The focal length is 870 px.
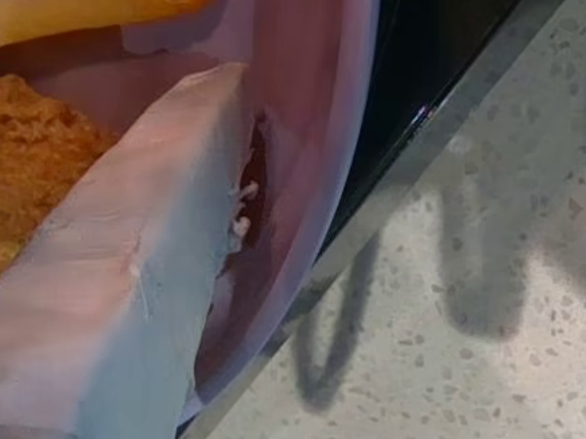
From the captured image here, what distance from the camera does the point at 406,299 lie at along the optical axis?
0.209 meters

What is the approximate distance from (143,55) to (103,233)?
6.0 centimetres

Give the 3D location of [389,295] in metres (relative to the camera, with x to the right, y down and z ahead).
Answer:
(0.024, 0.018, 0.211)

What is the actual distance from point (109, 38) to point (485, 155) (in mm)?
79

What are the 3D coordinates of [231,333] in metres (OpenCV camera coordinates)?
(-0.008, 0.015, 0.126)

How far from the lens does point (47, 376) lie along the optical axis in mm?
83

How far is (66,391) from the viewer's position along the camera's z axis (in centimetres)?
8.1

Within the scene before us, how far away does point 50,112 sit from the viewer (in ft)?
0.488

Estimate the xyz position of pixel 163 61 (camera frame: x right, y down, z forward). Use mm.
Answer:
(-21, -26, 149)

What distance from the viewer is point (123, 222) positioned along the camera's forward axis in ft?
0.325

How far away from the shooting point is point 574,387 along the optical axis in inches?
7.54

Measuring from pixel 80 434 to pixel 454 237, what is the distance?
0.129 m

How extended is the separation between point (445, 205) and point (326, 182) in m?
0.086

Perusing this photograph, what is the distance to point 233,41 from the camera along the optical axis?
140 millimetres

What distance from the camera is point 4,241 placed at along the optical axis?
0.480ft

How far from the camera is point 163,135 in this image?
0.370ft
